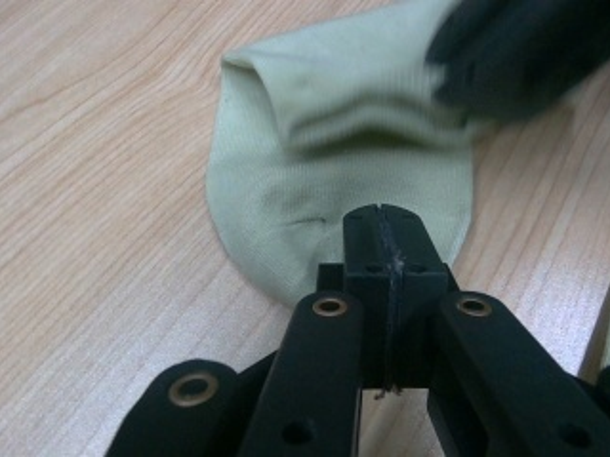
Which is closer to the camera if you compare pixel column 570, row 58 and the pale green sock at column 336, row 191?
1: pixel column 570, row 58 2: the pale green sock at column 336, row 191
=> 1
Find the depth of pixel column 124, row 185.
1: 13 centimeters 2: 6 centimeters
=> 1
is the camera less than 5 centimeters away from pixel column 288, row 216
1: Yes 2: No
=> 2
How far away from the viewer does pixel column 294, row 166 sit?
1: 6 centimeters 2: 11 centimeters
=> 2
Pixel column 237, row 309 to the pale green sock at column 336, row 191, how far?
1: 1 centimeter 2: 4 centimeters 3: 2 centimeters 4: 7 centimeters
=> 2
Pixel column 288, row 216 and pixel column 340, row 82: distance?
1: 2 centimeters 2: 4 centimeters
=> 2
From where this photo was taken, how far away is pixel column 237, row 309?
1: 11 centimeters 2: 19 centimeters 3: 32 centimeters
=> 1
